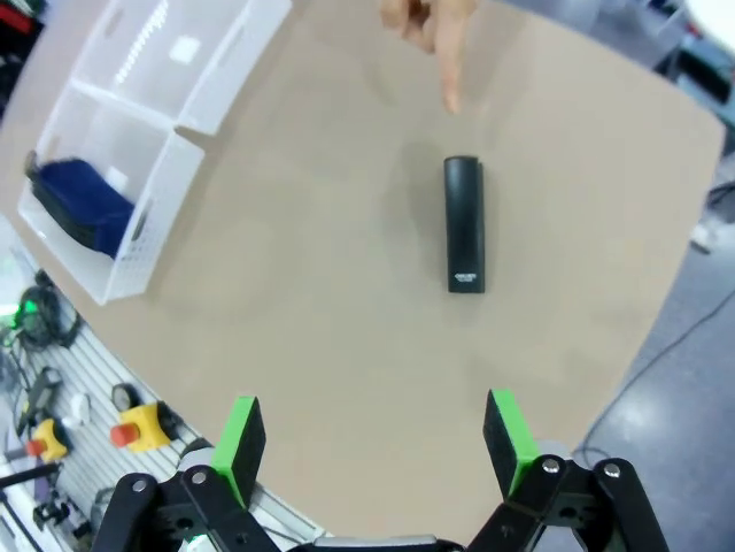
What's the stapler's width?
Answer: Around 31 mm across.
Guess the length of the stapler.
Answer: Approximately 112 mm.
How far from the camera would you say the stapler is?
Answer: 324 mm or so.
